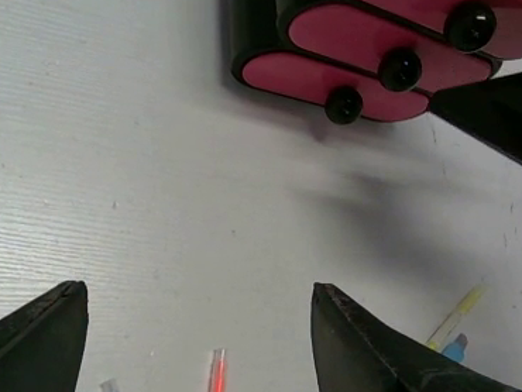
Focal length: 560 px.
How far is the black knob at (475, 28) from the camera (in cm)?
33.4
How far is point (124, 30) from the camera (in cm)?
39.9
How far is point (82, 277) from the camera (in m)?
0.34
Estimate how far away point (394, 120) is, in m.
0.49
